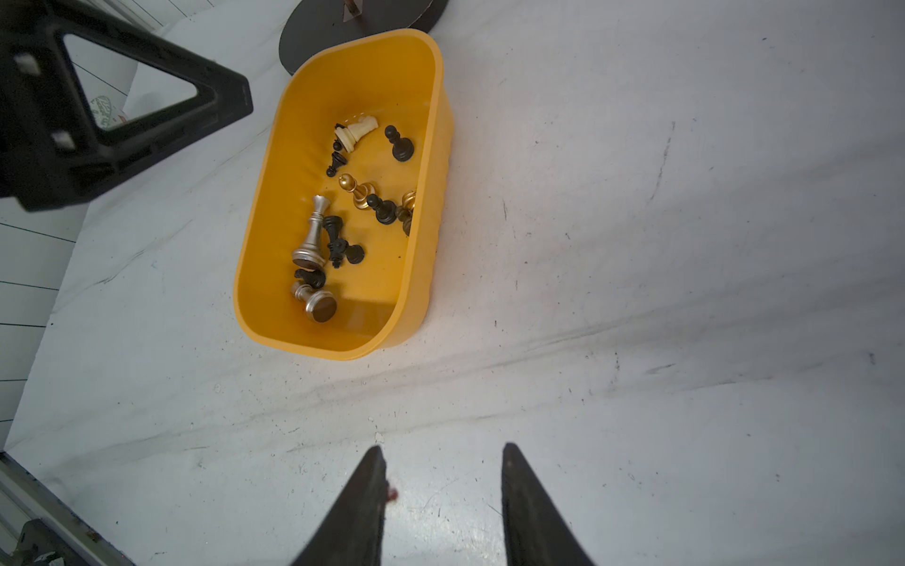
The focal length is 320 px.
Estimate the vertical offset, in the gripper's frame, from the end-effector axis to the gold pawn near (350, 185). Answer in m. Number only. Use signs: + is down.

-0.032

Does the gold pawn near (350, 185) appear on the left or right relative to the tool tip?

left

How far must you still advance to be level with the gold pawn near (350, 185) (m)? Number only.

0.237

